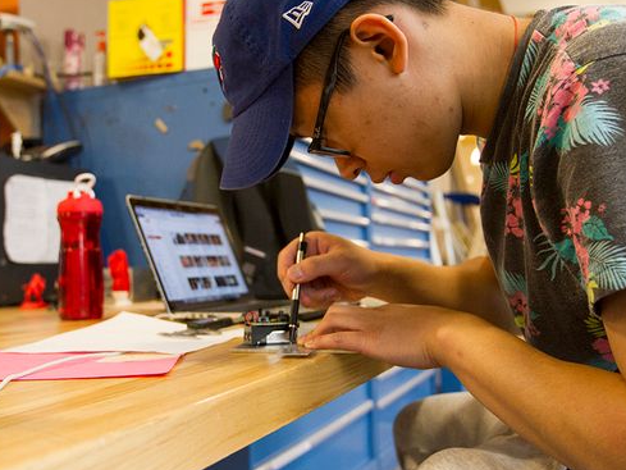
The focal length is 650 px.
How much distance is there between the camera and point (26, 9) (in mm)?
2042

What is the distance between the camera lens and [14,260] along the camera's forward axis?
60.6 inches

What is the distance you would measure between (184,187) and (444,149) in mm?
1062

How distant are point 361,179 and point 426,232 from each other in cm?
97

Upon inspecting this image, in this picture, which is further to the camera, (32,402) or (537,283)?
(537,283)

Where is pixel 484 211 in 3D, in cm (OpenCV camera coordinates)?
(22, -3, 85)

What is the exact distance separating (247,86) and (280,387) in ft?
1.14

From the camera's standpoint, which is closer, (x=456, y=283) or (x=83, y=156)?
(x=456, y=283)

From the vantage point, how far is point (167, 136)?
5.93ft

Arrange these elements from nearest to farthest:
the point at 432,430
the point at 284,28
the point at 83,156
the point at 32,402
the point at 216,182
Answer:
the point at 32,402 < the point at 284,28 < the point at 432,430 < the point at 216,182 < the point at 83,156

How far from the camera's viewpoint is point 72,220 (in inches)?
44.9

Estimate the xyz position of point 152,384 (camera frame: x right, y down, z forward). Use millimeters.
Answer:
(-132, 123, 534)

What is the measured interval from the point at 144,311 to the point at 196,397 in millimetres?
737

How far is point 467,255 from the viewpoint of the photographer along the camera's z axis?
3501 millimetres

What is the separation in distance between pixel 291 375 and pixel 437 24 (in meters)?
0.41

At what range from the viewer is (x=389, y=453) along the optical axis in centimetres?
204

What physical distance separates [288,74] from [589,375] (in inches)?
16.4

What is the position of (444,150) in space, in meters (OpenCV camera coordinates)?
(0.15, -0.10, 0.76)

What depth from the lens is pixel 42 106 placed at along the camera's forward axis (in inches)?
79.4

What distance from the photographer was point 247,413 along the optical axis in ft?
1.69

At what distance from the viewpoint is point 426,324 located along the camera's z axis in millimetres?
688

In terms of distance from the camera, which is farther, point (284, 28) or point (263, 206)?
point (263, 206)

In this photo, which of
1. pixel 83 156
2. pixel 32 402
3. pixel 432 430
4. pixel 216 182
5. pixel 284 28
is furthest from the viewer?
pixel 83 156
